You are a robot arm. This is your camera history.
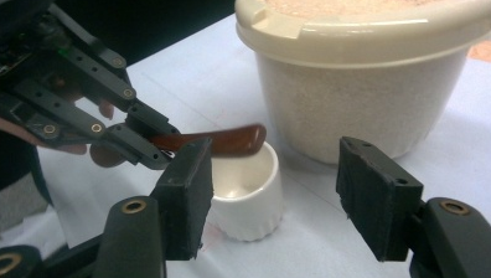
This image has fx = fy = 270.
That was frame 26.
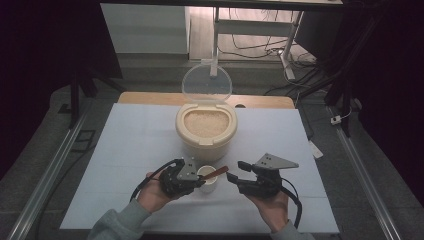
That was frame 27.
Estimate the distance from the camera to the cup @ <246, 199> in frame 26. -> 7.1 inches.
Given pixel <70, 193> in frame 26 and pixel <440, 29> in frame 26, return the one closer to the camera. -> Pixel <440, 29> in frame 26.
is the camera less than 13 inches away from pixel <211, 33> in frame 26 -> No.
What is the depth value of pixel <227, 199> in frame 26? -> 7.2 inches.
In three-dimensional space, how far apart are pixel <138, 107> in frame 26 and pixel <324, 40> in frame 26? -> 4.8 inches.
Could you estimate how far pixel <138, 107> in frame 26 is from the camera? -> 6.8 inches.
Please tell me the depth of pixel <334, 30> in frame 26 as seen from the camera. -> 6.2 inches.
